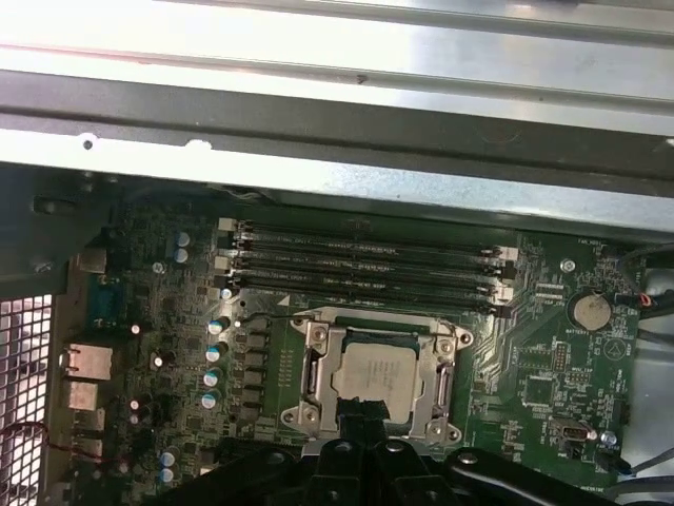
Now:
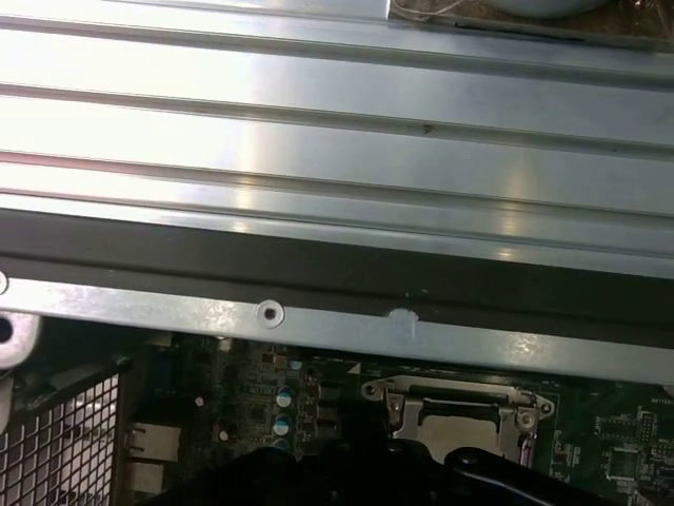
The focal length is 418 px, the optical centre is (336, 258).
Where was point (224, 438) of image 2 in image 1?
[159, 363]
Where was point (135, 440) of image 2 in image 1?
[70, 360]
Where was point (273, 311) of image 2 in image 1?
[90, 142]
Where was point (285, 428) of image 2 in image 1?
[217, 355]
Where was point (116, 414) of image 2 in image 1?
[50, 333]
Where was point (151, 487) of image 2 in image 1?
[86, 405]
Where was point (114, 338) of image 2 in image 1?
[25, 238]
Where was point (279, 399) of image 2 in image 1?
[211, 327]
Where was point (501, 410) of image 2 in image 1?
[420, 338]
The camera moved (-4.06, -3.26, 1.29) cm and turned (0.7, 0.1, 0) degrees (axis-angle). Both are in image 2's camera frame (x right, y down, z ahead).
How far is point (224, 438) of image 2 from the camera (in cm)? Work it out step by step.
Same point in image 1: (159, 363)
Lens distortion: small
Corrected for the turn = (159, 363) rotated by (-0.7, -0.1, 0) degrees = (158, 369)
Parallax in y = 369 − 438 = -69 px
Pixels from centre = 369 − 258 = 111 px
Depth = (focal length × move down − pixels from centre × move ahead) / parallax = (418 × (-3.26) − 111 × 1.29) / (-69) = (-1362.68 − 143.19) / (-69) = -1505.87 / (-69) = 21.8 cm
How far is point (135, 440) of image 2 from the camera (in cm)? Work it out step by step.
Same point in image 1: (70, 360)
Lens distortion: small
Corrected for the turn = (70, 360) rotated by (-0.7, -0.1, 0) degrees = (68, 366)
Parallax in y = 366 − 440 = -74 px
Pixels from centre = 366 − 258 = 108 px
Depth = (focal length × move down − pixels from centre × move ahead) / parallax = (418 × (-3.26) − 108 × 1.29) / (-74) = (-1362.68 − 139.32) / (-74) = -1502 / (-74) = 20.3 cm
